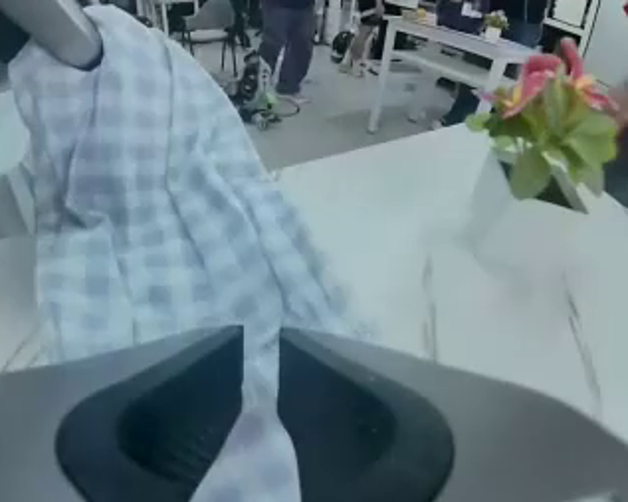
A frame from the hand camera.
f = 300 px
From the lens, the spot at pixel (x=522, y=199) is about 16.3 cm away.
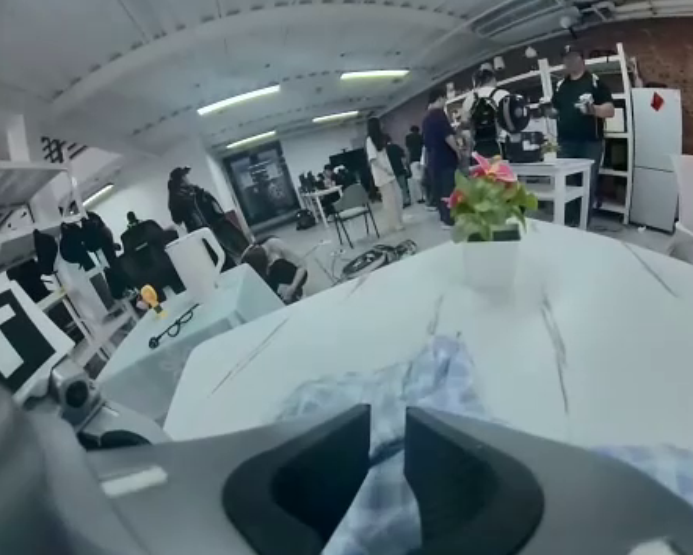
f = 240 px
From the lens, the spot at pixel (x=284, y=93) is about 404.2 cm away.
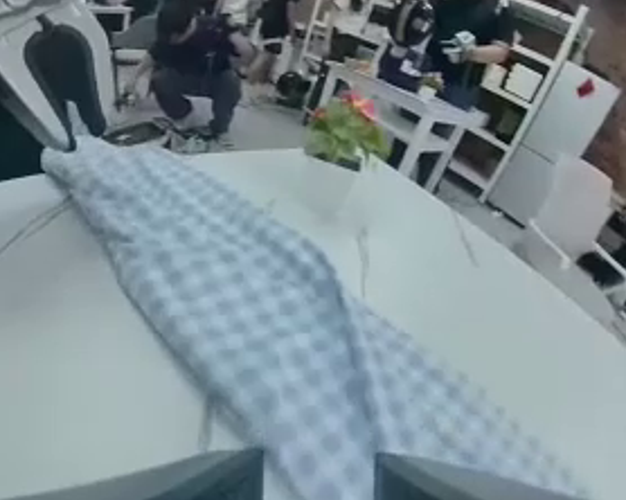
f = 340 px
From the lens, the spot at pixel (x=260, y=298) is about 26.9 cm away.
